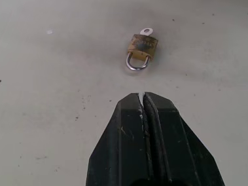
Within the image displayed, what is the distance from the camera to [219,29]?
0.828 feet

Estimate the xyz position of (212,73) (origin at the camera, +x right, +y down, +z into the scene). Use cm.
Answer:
(7.4, -1.6, 21.7)

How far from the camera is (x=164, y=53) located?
22.9cm

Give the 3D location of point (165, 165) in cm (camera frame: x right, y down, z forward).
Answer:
(1.0, 1.7, 6.2)

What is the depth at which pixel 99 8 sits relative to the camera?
26.4 centimetres

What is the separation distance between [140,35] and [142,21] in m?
0.03

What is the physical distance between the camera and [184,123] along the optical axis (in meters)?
0.07

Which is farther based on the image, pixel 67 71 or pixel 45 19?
pixel 45 19

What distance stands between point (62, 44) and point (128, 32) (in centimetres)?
6.3

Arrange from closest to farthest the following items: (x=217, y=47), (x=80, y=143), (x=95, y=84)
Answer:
(x=80, y=143) → (x=95, y=84) → (x=217, y=47)

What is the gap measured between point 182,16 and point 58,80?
145mm

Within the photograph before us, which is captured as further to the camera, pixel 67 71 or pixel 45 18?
pixel 45 18

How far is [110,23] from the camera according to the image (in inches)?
9.82

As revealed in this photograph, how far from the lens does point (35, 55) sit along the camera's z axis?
219 millimetres

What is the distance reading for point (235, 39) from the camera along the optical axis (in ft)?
0.80

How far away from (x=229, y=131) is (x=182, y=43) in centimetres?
9.4

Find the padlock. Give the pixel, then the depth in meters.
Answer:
(141, 47), 0.220 meters

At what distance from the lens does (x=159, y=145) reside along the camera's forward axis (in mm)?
68
